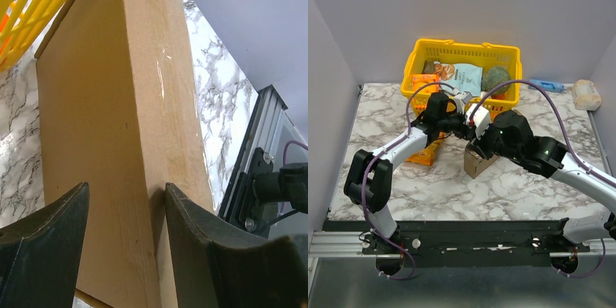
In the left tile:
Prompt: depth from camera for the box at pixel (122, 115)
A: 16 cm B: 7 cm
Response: A: 16 cm

